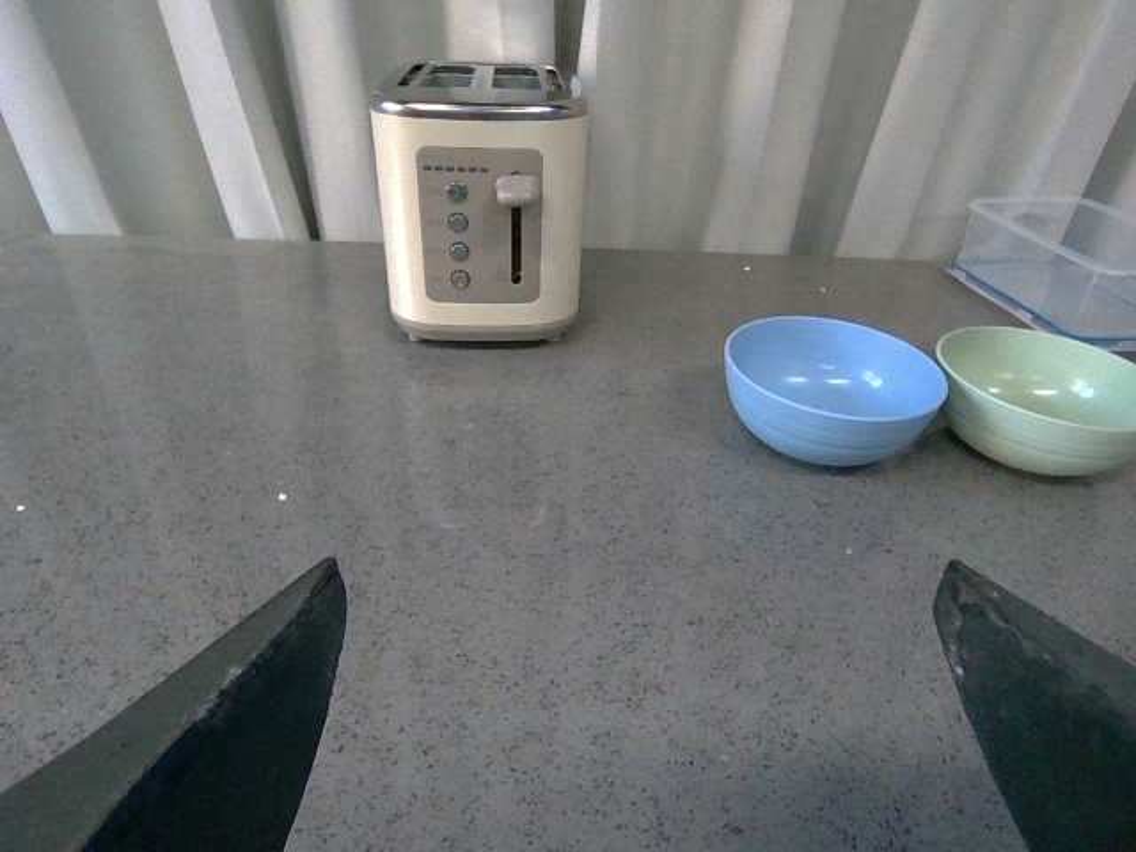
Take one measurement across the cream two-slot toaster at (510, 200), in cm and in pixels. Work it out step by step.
Actual size: about 14.2 cm
Edges: (380, 200), (583, 200)
Size in the image = 583 - 380 = 203 px
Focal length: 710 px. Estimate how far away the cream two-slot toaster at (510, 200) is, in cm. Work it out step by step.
Distance = focal length * actual size / size in the image = 710 * 14.2 / 203 = 49.7 cm
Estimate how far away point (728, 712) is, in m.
0.29
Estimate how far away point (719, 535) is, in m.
0.38
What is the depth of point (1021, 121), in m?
0.72
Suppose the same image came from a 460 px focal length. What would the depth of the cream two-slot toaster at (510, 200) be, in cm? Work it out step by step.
Distance = focal length * actual size / size in the image = 460 * 14.2 / 203 = 32.2 cm
